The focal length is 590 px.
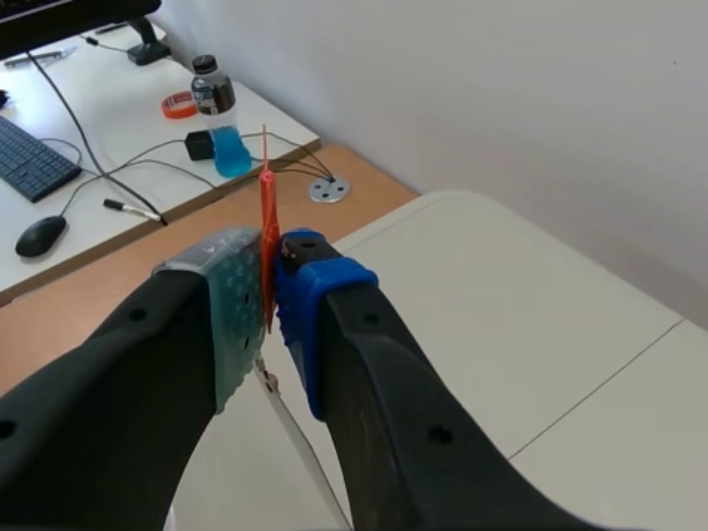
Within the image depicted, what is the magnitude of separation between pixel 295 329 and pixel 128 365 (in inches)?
1.58

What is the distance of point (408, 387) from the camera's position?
0.244 ft

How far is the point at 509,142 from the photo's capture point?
74.4 cm

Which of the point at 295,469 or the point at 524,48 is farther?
the point at 524,48

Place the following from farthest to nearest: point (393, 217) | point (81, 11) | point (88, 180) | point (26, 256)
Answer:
point (81, 11) > point (88, 180) > point (26, 256) > point (393, 217)

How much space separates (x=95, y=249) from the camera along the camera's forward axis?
3.186ft

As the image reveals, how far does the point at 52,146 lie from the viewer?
1.23m

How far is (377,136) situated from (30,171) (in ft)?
2.34

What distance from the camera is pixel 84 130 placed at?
1266 mm

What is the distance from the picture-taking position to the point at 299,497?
0.41m

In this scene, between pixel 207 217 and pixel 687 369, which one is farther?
pixel 207 217

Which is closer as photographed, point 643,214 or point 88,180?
point 643,214

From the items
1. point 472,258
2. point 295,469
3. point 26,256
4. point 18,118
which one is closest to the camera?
point 295,469

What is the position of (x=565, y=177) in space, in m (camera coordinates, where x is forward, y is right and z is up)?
(0.694, 0.250, 0.104)

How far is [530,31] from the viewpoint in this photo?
24.81 inches

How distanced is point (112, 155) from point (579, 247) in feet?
3.00

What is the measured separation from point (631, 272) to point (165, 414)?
2.271 ft

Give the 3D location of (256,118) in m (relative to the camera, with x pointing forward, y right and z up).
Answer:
(1.209, -0.206, 0.311)

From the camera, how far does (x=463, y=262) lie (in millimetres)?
554

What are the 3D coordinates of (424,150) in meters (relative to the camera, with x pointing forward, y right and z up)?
(0.904, 0.109, 0.178)

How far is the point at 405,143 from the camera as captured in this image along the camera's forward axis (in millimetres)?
938

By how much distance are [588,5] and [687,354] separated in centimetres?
33.8
